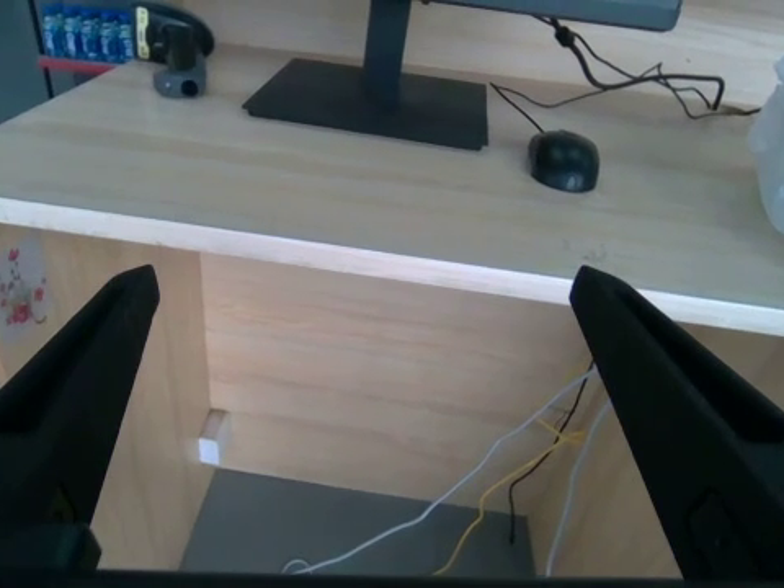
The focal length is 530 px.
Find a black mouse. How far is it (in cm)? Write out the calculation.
Location: (564, 152)
Endpoints: (530, 161), (598, 161)
Span in the image = 598 − 530 = 68 px
Real span ≈ 5.2 cm
Distance = focal length × real span / span in the image = 530 × 5.2 / 68 = 40.5 cm
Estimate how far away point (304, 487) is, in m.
1.18
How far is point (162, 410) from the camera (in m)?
0.85
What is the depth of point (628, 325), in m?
0.11
